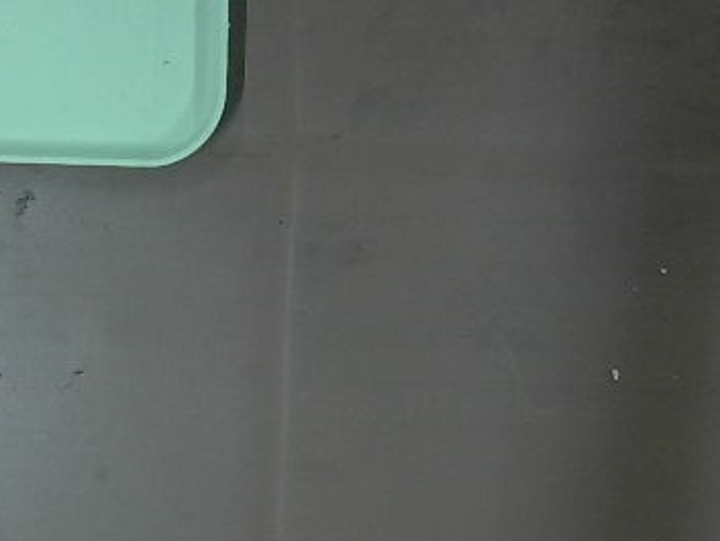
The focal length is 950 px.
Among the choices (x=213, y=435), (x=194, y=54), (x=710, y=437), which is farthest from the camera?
(x=710, y=437)

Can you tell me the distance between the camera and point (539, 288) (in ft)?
1.460

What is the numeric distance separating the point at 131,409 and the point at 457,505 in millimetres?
162

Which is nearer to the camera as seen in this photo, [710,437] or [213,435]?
[213,435]

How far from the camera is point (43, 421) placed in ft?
1.400

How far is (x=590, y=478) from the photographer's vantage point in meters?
0.464

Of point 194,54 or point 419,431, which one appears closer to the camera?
point 194,54

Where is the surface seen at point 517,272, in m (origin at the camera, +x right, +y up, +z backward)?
(0.071, -0.001, -0.442)

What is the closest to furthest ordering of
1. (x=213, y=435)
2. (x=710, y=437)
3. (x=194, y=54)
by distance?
(x=194, y=54) < (x=213, y=435) < (x=710, y=437)

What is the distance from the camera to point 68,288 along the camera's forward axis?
1.373 ft

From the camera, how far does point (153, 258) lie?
42.1 centimetres

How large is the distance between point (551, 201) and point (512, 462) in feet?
0.407

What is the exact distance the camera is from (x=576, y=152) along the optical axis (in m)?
0.436

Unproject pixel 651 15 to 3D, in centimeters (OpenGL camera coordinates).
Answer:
(12.4, 10.9, -43.0)

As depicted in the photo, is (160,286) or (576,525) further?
(576,525)

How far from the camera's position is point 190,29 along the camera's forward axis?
406 mm

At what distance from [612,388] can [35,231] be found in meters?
0.276

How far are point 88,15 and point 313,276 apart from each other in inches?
5.90

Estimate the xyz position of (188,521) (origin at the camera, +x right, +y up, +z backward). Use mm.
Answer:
(-82, -120, -443)

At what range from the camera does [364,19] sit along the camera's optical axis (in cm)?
41.5

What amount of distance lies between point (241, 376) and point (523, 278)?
136 millimetres

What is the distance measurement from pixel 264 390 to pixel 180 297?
59mm

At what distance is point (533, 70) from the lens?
42.8 cm
